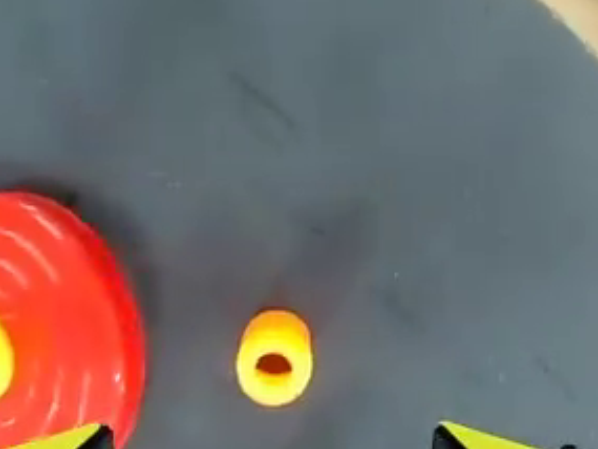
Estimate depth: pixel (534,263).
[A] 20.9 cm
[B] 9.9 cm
[A] 20.9 cm

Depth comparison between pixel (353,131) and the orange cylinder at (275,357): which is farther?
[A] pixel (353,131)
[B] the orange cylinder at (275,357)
[A] pixel (353,131)

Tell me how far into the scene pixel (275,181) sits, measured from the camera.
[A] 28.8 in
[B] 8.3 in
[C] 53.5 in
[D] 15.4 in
[B] 8.3 in

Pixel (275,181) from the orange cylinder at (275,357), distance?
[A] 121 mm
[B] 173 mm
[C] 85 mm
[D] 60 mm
[C] 85 mm

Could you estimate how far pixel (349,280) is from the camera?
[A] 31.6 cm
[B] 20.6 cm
[B] 20.6 cm

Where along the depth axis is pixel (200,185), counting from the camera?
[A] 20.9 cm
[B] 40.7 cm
[A] 20.9 cm

